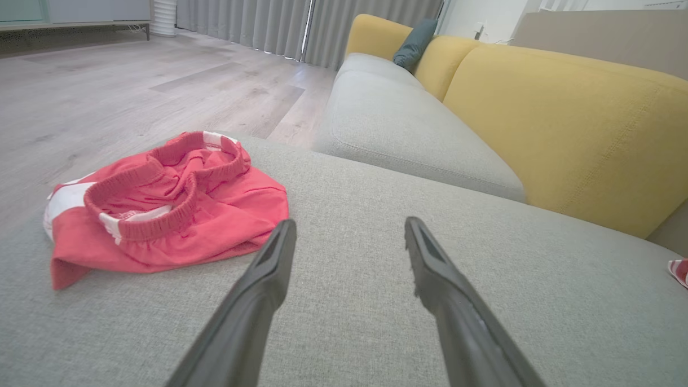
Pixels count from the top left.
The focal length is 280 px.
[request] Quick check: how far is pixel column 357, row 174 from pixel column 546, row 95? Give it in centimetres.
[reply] 72.0 cm
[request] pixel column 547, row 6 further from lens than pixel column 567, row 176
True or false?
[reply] true
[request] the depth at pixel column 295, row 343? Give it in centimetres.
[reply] 18.9 cm
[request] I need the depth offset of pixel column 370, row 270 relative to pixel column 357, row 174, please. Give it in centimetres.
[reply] -17.6 cm
